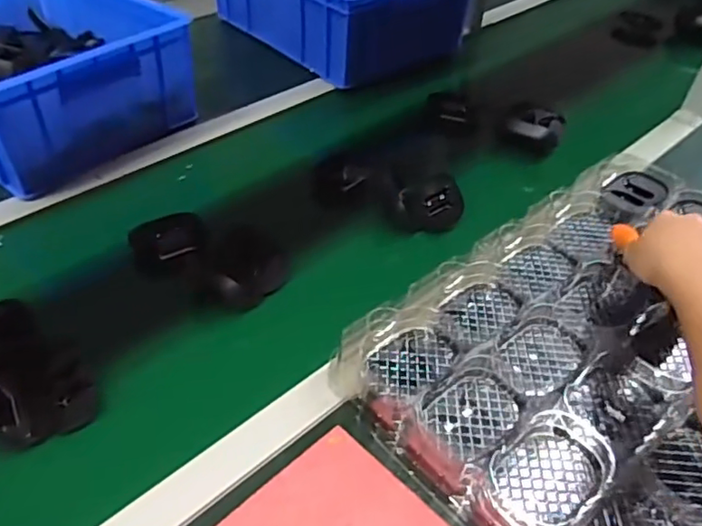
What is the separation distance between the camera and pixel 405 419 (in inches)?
18.48

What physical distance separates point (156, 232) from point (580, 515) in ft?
1.665

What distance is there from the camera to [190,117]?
2.770 ft

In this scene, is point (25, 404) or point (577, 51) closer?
point (25, 404)

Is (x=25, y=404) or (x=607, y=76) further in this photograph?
(x=607, y=76)

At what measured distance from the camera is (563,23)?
3.922 feet

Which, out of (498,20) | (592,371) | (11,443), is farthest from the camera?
(498,20)

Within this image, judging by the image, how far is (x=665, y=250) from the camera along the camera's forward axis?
520 millimetres

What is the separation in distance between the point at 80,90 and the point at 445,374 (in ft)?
1.752

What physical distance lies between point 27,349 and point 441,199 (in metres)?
0.494

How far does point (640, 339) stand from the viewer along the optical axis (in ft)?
1.896

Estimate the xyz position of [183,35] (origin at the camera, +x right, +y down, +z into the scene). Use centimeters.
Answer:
(-22.2, -29.8, 77.8)

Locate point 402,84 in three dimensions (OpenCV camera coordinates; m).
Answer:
(0.088, -0.309, 1.046)

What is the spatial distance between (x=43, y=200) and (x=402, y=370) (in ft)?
1.600

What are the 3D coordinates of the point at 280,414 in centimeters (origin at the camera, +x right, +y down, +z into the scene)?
(-6.4, 13.9, 52.2)

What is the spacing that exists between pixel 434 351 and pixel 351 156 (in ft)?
1.299

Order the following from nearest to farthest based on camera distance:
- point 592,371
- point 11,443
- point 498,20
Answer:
point 11,443, point 592,371, point 498,20

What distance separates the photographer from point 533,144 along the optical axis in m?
0.845

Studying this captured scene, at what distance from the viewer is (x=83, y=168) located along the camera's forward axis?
28.84 inches

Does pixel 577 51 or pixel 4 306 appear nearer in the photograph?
pixel 4 306

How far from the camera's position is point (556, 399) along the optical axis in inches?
19.95

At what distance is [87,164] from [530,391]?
1.938 ft

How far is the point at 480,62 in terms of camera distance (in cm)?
120.1
